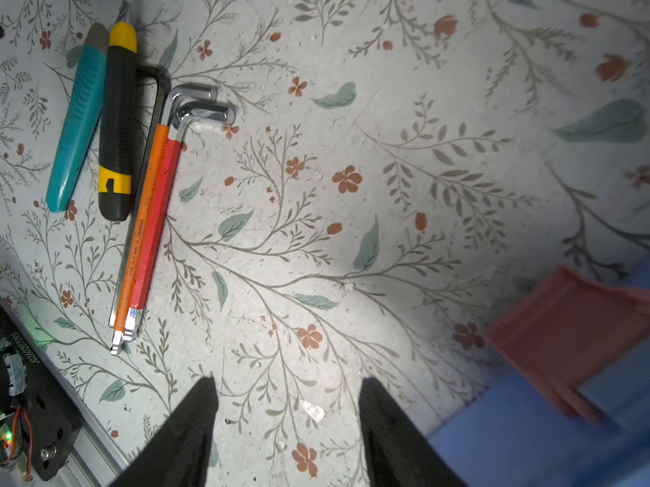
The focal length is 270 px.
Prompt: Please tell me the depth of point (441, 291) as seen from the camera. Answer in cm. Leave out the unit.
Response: 16.2

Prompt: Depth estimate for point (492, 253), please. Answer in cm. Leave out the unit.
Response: 15.7

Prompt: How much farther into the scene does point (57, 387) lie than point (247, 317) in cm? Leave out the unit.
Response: 3.8

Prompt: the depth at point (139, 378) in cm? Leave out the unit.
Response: 20.7

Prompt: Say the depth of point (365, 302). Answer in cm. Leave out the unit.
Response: 17.0

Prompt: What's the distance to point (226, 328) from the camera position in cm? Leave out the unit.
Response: 19.0

